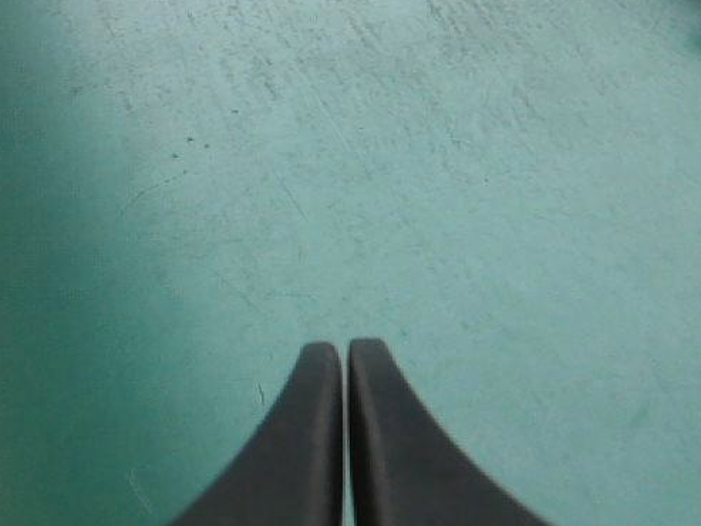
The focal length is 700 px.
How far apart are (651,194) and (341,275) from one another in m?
0.156

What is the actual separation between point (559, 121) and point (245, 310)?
0.632 ft

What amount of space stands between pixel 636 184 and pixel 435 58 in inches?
5.05

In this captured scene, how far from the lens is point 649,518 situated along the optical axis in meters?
0.263

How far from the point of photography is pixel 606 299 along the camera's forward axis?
12.23 inches

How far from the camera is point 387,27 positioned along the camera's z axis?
0.408m

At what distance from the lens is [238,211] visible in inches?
13.22

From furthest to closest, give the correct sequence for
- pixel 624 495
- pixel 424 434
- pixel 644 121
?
pixel 644 121, pixel 624 495, pixel 424 434

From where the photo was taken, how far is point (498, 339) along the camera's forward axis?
11.80 inches

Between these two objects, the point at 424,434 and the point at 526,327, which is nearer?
the point at 424,434

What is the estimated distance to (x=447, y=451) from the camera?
8.4cm

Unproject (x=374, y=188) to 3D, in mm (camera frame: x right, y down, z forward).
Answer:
(12, -37, 343)

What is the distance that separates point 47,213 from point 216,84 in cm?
11.4

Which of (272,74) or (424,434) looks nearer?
(424,434)

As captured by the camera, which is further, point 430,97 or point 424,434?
point 430,97

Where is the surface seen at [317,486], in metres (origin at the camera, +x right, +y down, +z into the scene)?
(-0.004, 0.024, 0.077)

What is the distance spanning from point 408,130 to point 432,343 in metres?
0.122

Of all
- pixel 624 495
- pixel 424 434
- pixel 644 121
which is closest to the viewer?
pixel 424 434

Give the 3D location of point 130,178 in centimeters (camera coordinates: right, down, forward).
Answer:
(-11.0, -4.2, 34.7)

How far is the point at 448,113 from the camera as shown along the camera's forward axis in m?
0.371

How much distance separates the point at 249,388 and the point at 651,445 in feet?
0.511

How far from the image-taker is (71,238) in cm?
32.7

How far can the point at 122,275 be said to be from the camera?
316mm
